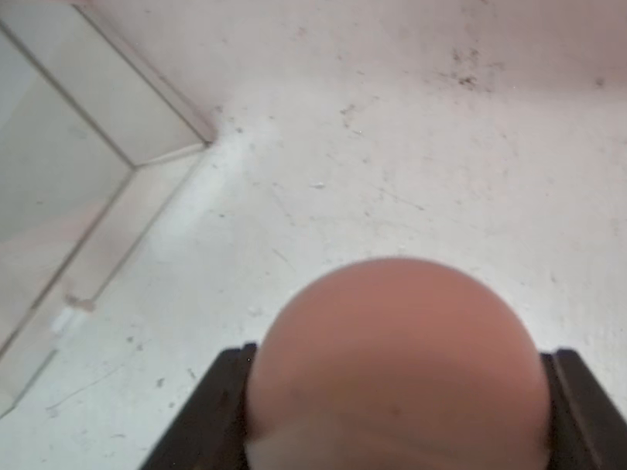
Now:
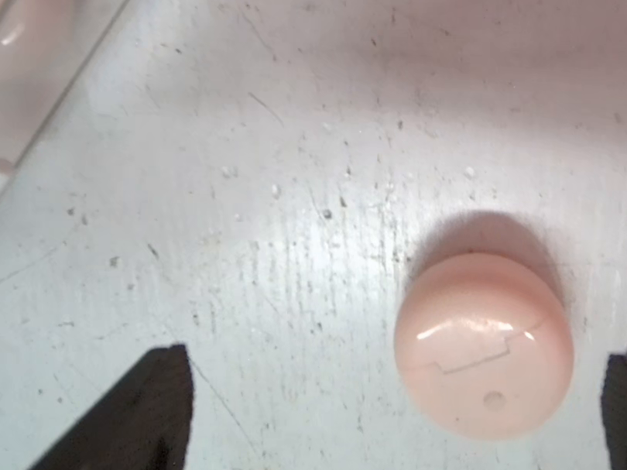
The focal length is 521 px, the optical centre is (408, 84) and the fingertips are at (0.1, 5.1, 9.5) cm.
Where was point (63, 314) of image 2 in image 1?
[115, 427]
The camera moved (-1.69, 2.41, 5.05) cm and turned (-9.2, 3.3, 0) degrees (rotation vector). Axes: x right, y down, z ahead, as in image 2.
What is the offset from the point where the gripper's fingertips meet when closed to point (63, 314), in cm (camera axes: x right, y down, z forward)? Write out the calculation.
In image 1: (115, 427)
Lens distortion: small
With the camera's turn undone = (115, 427) rotated by (9.2, -3.3, 0) degrees = (102, 327)
Parallax in x = 102 − 63 = 39 px
Pixels from centre = 102 − 408 = -306 px
Depth = (focal length × move right − pixels from centre × move ahead) / parallax = (521 × (-1.69) − (-306) × 5.05) / 39 = (-880.49 − (-1545.3)) / 39 = 664.81 / 39 = 17.0 cm
Right of the camera ≈ -11.3 cm
Down from the camera ≈ 7.0 cm
From the fingertips = (right, down, depth) − fingertips = (-11.3, 7.0, 17.0) − (0.1, 5.1, 9.5) = (-11.4, 1.9, 7.5) cm
Would closing now pinch that exact spot? no
